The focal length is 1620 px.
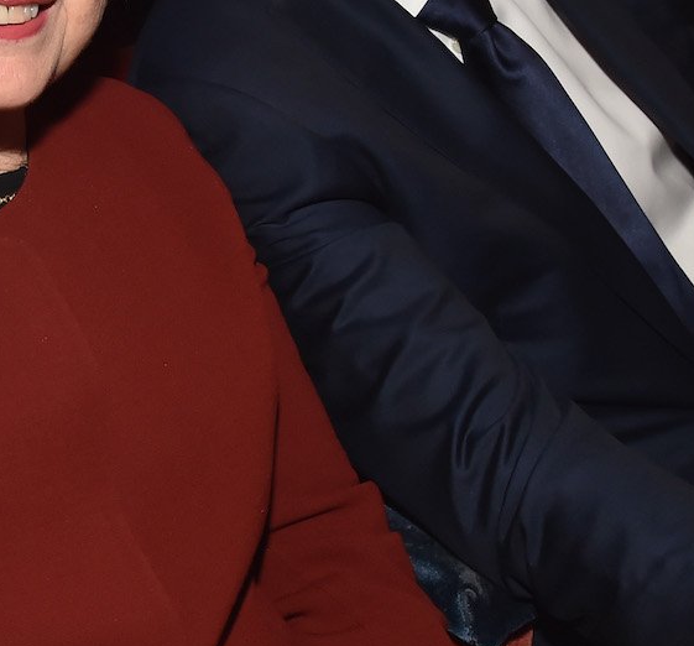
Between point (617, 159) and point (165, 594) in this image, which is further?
point (617, 159)

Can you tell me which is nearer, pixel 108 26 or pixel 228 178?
pixel 228 178

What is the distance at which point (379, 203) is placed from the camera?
1.62m

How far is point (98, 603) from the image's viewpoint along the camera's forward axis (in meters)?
1.30

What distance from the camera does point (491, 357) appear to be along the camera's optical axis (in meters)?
1.54

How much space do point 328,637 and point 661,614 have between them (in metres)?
0.30

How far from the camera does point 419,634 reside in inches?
59.6

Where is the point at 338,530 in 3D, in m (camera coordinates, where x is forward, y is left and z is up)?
(1.54, 0.01, -0.19)

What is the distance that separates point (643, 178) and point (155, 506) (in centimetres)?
77

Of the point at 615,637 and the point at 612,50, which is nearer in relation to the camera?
the point at 615,637

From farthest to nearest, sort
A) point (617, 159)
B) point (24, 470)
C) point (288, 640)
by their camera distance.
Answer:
point (617, 159) → point (288, 640) → point (24, 470)

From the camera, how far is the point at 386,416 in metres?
1.56

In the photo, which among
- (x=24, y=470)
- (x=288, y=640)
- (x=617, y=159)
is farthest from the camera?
(x=617, y=159)

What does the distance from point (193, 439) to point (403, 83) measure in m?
0.49

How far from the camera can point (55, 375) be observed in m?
1.30

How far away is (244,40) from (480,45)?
258 mm

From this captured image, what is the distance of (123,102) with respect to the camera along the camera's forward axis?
4.98 feet

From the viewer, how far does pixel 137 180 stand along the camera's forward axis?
4.78 feet

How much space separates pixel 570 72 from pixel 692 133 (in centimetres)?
15

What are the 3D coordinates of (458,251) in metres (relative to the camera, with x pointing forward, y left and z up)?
(1.62, -0.11, 0.07)

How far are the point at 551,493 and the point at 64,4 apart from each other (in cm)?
62

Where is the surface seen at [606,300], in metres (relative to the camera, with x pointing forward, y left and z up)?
(1.70, -0.27, 0.02)

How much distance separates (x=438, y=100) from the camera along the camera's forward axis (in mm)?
1669
